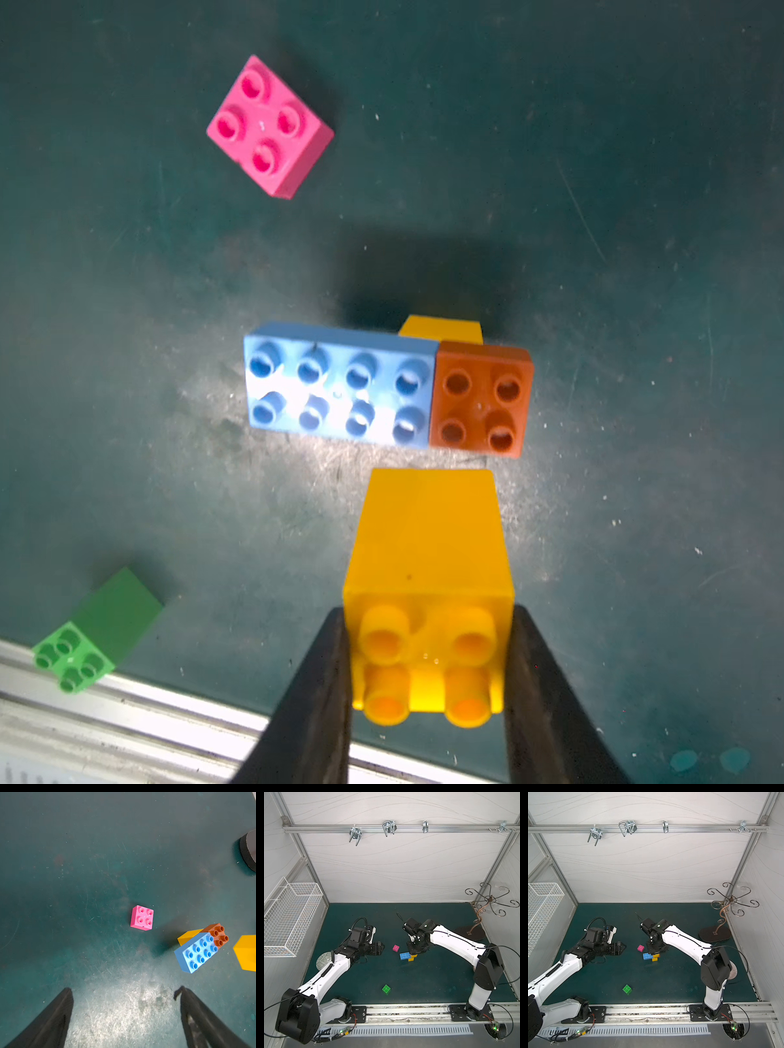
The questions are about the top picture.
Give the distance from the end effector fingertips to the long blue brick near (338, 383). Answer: Roughly 3.0 inches
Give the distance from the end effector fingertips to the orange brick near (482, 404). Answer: Roughly 2.8 inches
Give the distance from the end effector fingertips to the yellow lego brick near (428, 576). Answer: Roughly 0.8 inches
